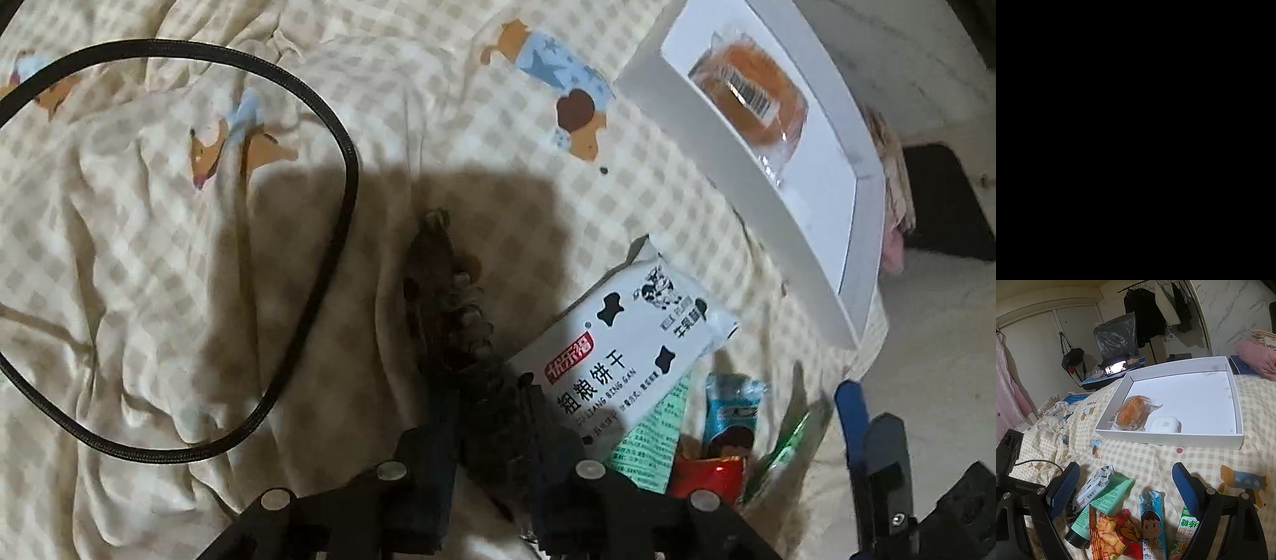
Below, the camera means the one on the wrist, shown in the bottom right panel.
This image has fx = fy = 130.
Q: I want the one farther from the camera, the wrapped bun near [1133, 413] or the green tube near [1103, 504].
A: I think the wrapped bun.
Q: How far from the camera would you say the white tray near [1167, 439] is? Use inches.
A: Estimated at 7.5 in.
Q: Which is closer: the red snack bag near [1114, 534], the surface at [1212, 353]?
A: The red snack bag near [1114, 534] is closer to the camera.
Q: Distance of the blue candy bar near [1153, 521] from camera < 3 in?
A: no
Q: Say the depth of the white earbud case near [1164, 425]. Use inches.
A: The white earbud case near [1164, 425] sits about 8.1 in away.
